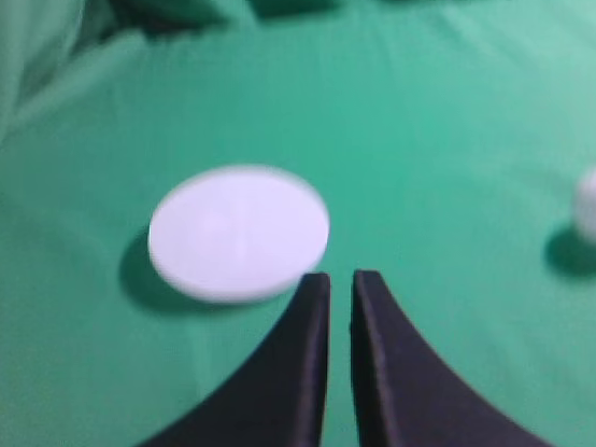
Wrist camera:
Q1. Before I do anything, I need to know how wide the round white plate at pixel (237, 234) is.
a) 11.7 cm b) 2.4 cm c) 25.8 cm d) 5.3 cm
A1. a

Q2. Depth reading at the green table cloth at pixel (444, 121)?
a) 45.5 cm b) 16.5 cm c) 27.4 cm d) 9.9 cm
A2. a

